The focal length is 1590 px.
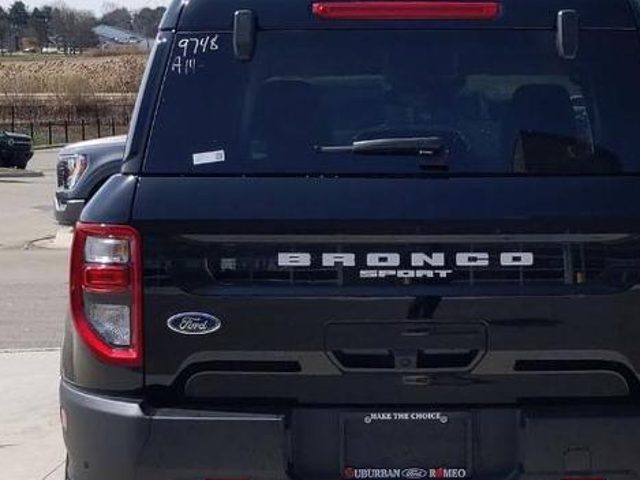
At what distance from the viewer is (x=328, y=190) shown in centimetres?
453

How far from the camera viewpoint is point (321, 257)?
4492 mm

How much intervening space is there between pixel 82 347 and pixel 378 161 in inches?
40.0

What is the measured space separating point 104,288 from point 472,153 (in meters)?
1.14

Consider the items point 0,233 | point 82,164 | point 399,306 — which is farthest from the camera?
point 0,233

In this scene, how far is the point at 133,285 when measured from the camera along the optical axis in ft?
14.9

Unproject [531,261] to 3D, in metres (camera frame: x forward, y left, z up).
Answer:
(4.46, -0.60, -0.06)

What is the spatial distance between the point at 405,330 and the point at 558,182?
62cm

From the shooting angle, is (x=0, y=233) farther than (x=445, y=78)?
Yes

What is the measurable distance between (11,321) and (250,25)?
852 cm

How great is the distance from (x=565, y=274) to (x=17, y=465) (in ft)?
13.0

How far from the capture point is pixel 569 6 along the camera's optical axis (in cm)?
481

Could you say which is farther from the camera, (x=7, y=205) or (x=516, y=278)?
(x=7, y=205)

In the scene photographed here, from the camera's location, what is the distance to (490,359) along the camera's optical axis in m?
4.44

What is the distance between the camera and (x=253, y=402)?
453 cm

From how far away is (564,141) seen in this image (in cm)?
467

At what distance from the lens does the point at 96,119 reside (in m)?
70.3

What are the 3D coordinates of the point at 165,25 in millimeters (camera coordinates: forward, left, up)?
(4877, 468, 655)

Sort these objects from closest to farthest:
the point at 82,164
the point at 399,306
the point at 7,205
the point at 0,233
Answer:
1. the point at 399,306
2. the point at 82,164
3. the point at 0,233
4. the point at 7,205

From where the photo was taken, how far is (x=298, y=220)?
14.7 ft

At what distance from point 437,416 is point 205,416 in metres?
0.65

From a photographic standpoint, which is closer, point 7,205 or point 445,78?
point 445,78

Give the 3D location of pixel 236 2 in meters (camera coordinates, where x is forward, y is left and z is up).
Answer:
(4.87, 0.25, 0.73)
